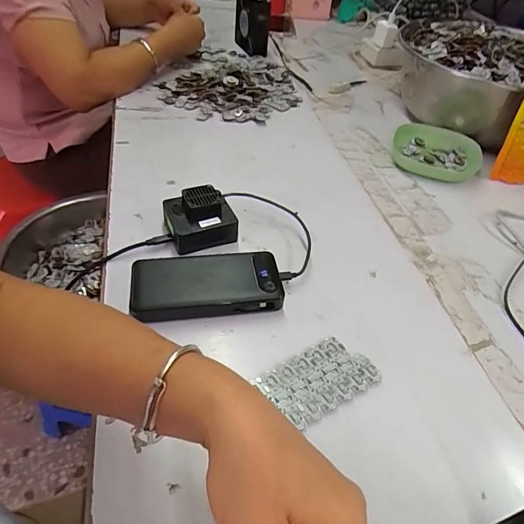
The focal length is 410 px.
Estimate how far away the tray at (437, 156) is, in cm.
70.6
